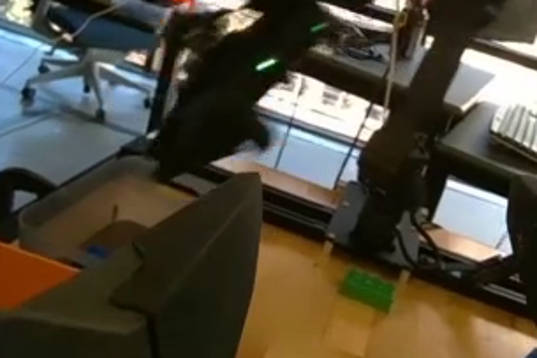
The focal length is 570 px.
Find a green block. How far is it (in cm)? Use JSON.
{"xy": [367, 290], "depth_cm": 69.5}
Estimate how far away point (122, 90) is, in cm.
341.5
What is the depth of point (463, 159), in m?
1.14
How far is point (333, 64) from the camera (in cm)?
124.3
